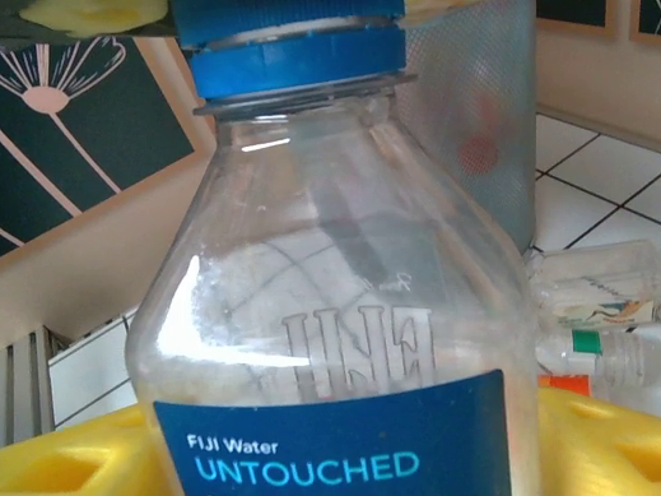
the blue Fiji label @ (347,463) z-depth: 5.9 cm
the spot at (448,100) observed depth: 32.9 cm
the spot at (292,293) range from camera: 6.4 cm
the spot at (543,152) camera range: 61.5 cm
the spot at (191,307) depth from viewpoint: 6.7 cm
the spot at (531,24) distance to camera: 34.4 cm
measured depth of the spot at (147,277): 71.2 cm
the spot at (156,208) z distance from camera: 67.3 cm
